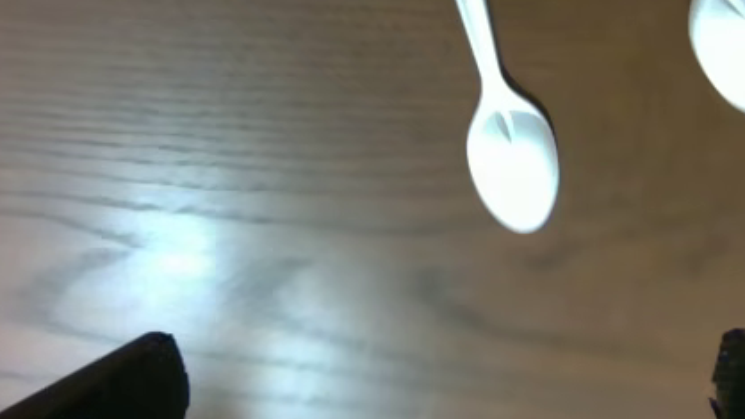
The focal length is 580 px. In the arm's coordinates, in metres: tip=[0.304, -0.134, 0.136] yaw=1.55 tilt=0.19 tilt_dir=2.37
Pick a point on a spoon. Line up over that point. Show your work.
Spoon: at (738, 38)
Going straight down, the gripper lands at: (393, 145)
Error right in the picture ≈ 0.143 m
Error up in the picture ≈ 0.044 m
Picture right, in the arm's axes = (cos(yaw), sin(yaw)) = (cos(1.55), sin(1.55)) = (0.021, 1.000)
Picture up, in the arm's axes = (-sin(yaw), cos(yaw)) = (-1.000, 0.021)
Move = error right × picture right + error up × picture up = 0.143 × (0.021, 1.000) + 0.044 × (-1.000, 0.021) = (-0.041, 0.144) m
Goal = tip + move = (0.304, -0.134) + (-0.041, 0.144) = (0.263, 0.010) m
Distance to move = √((-0.041)² + 0.144²) = 0.150 m
Lined up before moving (within 0.02 m)? 0.150 ≥ 0.02, so no
